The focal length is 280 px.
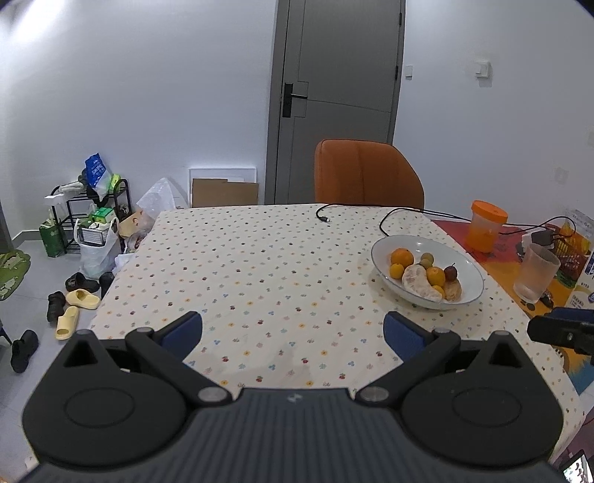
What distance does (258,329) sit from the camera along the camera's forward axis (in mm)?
326

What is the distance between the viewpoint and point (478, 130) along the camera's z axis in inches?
38.70

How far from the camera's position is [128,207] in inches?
67.43

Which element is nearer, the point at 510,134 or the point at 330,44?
the point at 510,134

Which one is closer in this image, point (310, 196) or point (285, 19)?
point (285, 19)

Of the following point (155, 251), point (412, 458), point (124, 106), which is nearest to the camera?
point (412, 458)

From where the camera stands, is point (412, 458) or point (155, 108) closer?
point (412, 458)

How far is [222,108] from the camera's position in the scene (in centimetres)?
154.6

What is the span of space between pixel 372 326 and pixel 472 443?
12.51 inches

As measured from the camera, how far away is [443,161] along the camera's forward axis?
4.192 ft

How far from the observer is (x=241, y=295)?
0.380 m

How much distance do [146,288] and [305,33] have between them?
1.748 metres

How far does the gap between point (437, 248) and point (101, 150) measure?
2026mm

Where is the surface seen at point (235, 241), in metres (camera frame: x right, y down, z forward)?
(-0.110, -0.013, 0.509)

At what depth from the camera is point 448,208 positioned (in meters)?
1.286

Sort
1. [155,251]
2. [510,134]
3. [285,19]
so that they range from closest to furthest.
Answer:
[155,251]
[510,134]
[285,19]

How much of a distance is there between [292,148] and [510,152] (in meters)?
1.307

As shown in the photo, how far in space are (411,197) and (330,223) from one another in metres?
0.467

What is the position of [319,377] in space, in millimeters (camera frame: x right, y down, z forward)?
(27, 137, 271)

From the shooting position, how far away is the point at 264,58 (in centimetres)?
142.3

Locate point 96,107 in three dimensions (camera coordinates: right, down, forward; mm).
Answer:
(-1345, -958, 1336)

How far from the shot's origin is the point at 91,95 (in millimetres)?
1282

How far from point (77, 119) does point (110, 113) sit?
0.986ft
